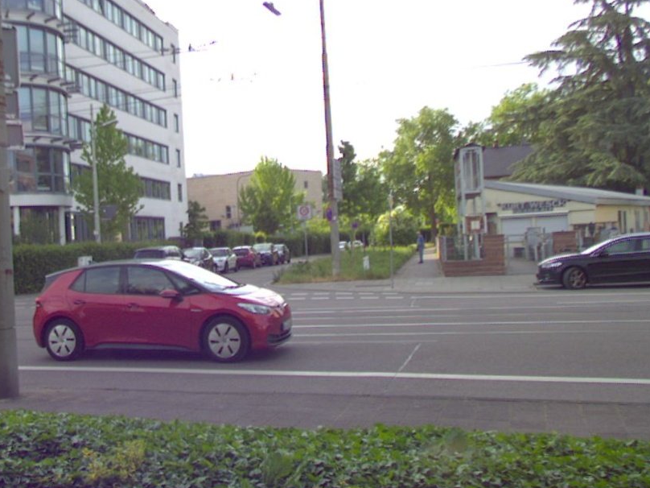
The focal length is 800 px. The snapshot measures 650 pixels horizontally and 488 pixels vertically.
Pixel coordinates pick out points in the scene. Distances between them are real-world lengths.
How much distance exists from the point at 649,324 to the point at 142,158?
5252cm

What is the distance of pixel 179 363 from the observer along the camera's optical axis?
11952 mm

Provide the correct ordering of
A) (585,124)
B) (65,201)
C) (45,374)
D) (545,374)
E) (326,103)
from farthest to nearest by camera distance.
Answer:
(585,124), (65,201), (326,103), (45,374), (545,374)

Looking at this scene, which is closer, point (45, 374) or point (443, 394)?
point (443, 394)

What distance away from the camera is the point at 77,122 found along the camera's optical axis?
50317 mm

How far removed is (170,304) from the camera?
39.0 feet

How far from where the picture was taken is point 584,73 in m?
77.1

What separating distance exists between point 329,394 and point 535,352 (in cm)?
377

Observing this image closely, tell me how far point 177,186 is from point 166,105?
7016mm

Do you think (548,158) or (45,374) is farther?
(548,158)

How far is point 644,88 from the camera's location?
82066 millimetres

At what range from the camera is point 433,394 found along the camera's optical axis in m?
9.45

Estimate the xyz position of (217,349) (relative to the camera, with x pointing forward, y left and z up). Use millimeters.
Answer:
(11824, 1608, -1511)

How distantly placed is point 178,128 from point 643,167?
39504 mm

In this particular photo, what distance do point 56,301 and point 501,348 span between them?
678 cm

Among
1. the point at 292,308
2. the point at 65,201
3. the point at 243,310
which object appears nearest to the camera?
the point at 243,310

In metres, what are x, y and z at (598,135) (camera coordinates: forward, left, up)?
(73.83, -22.33, 8.88)

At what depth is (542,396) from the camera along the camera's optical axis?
9188 mm

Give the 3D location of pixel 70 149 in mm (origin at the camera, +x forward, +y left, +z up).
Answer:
(42624, 13991, 5111)

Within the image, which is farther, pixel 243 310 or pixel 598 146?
pixel 598 146

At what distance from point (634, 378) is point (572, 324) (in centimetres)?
491

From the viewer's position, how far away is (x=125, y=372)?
37.1ft

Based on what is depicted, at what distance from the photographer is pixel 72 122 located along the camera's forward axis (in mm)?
50124
